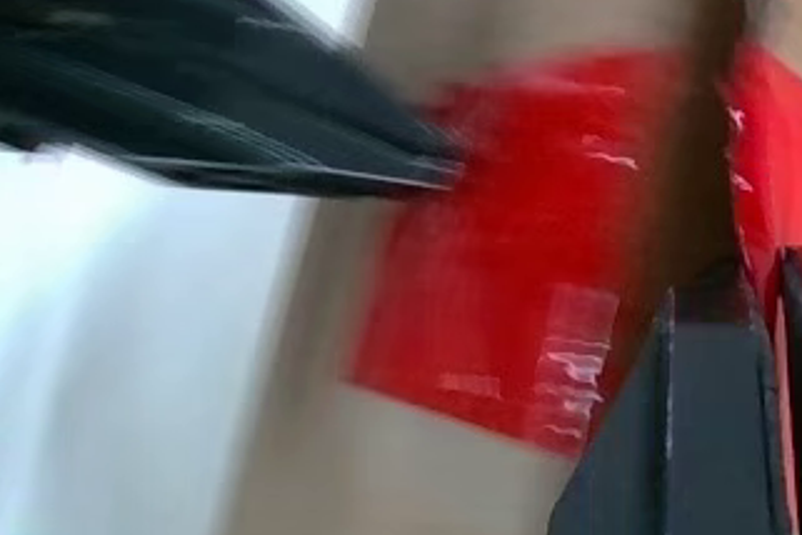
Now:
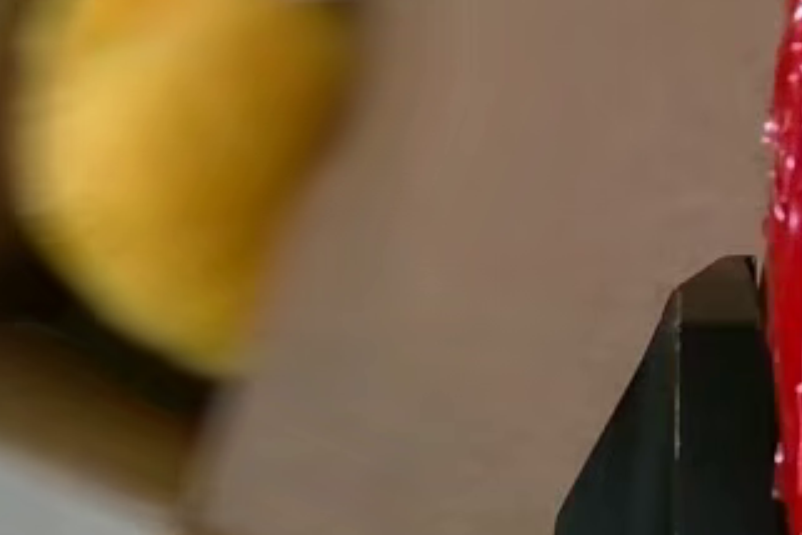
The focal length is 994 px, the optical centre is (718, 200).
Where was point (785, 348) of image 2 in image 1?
on the gripper
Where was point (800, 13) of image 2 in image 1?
moved
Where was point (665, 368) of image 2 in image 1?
on the gripper
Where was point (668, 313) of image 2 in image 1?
on the gripper
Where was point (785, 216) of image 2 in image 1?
moved
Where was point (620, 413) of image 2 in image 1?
on the gripper
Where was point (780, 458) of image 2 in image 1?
on the gripper
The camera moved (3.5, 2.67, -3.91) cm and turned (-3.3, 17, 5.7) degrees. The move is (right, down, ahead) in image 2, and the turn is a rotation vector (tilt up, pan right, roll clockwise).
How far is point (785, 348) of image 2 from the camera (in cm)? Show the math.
Same point in image 1: it moves with the camera, so can't triangulate
Depth ≈ 6.4 cm
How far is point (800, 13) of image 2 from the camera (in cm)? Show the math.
Same point in image 1: it moved, so can't triangulate
Depth ≈ 6.3 cm
